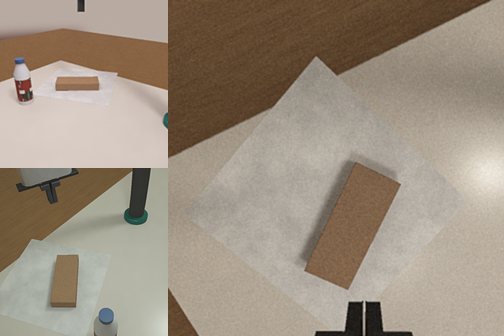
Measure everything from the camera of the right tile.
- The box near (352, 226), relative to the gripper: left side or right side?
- It's left for the box near (352, 226).
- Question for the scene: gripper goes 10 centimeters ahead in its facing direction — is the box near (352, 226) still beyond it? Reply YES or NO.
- YES.
